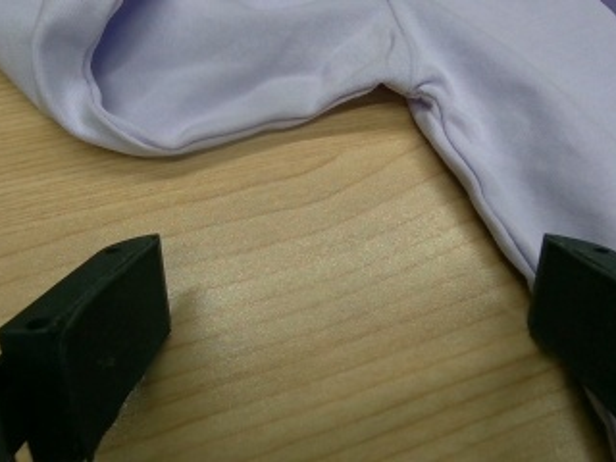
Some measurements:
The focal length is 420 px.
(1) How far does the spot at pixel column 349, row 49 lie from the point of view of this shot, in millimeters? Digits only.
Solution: 130
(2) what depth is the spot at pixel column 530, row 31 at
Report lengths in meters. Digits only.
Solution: 0.144
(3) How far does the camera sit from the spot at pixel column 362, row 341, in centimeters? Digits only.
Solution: 9.7
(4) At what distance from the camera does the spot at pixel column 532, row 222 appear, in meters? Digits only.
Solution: 0.107
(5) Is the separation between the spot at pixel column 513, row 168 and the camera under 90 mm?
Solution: No
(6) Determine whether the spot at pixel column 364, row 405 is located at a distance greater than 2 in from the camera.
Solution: Yes
